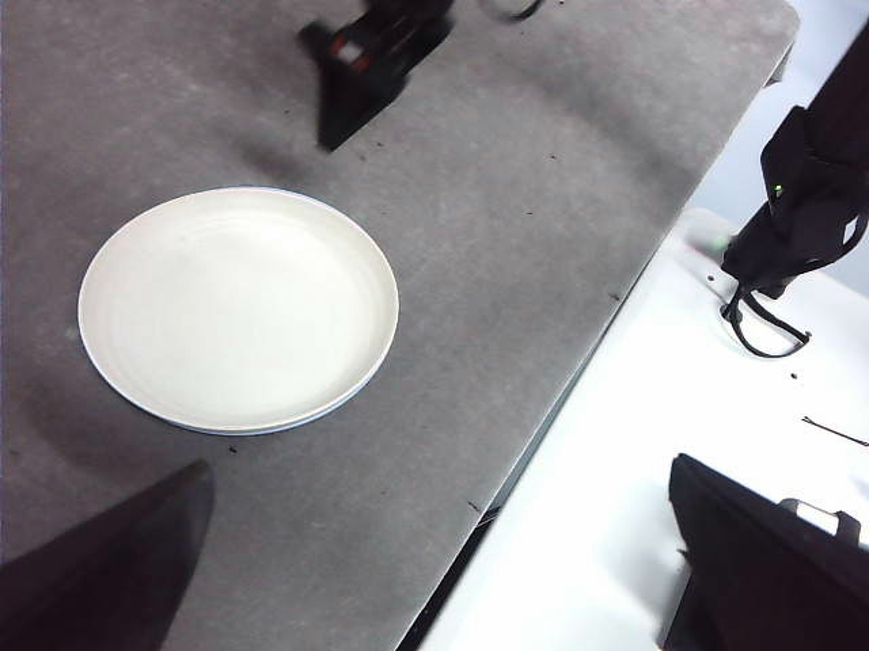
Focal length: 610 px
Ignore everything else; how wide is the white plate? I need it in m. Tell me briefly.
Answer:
Around 0.203 m, I'd say.
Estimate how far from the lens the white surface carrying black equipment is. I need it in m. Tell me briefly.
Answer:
Roughly 0.450 m.
